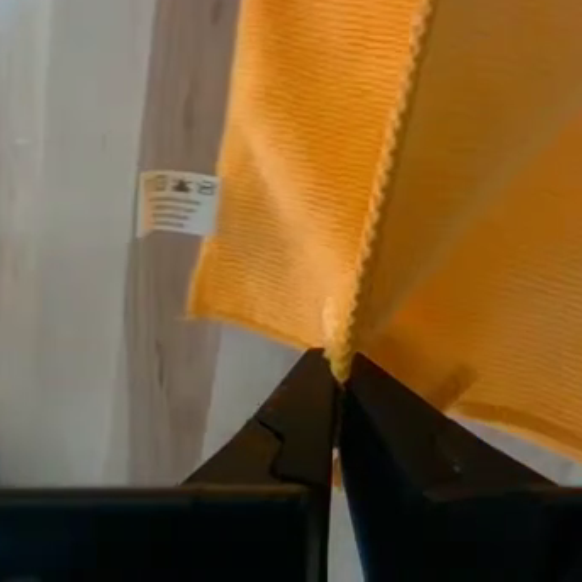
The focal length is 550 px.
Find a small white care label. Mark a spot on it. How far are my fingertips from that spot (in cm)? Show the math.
Where the fingertips would meet: at (341, 377), depth ≈ 11.0 cm
Small white care label: at (179, 204), depth ≈ 19.4 cm
Ahead = object depth - fingertip depth = 19.4 - 11.0 = 8.4 cm
Right of the fingertips ≈ -4.9 cm
Down from the fingertips ≈ -4.6 cm
Straight-line distance = √(ahead² + right² + down²) = √(8.4² + (-4.9)² + (-4.6)²) = 10.8 cm
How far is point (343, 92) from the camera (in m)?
0.160
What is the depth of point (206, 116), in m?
0.183
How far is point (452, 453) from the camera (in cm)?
6.5
